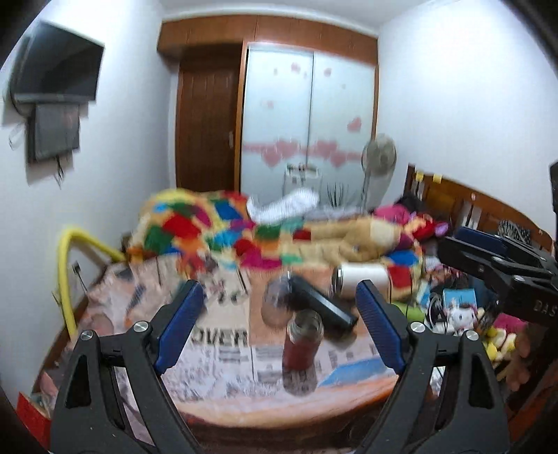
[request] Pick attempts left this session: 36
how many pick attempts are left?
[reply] 36 pick attempts
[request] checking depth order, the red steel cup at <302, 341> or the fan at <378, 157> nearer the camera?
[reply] the red steel cup
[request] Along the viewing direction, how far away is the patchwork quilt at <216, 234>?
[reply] approx. 97.8 cm
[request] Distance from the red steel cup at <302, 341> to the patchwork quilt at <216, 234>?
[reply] approx. 77.8 cm
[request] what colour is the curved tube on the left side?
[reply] The curved tube on the left is yellow.
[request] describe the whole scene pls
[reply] The camera looks across a printed surface holding a few small objects, with dark gripper parts along the bottom and right edges. Behind it is a bed with a colourful cover and soft toys to the right. White walls and a tall wardrobe with heart decorations fill the background.
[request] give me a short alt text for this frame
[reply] A gripper's view of a bedroom, with several objects on a printed surface in front of a bed.
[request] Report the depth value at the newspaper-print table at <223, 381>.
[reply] approx. 30.1 cm
